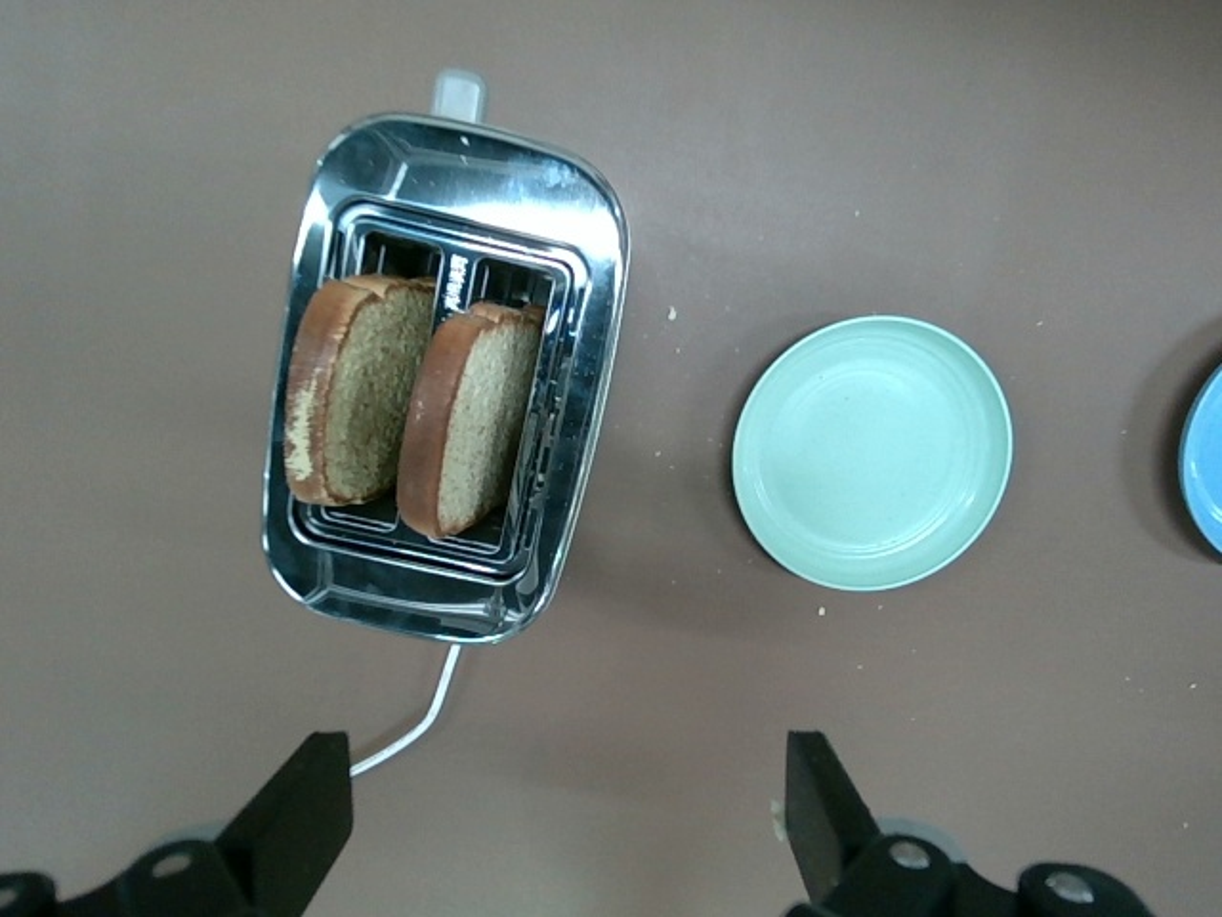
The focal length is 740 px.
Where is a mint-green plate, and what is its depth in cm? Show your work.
Position in the image: (875, 434)
Edge pixels: (734, 452), (1011, 452)
Span in pixels = 1011 − 734 = 277 px
True span ≈ 19.7 cm
Depth = focal length × true span ÷ span in pixels = 740 × 19.7 ÷ 277 = 52.6 cm
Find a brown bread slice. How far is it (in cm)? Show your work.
Position in the image: (363, 335)
Edge pixels: (321, 503), (377, 275)
Span in pixels = √((377 − 321)² + (503 − 275)²) = 235 px
True span ≈ 10.3 cm
Depth = focal length × true span ÷ span in pixels = 740 × 10.3 ÷ 235 = 32.4 cm
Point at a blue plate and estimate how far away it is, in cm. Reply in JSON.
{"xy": [1194, 478], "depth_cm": 53.5}
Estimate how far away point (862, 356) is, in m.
0.520
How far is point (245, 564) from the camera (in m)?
0.556
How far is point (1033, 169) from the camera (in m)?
0.505
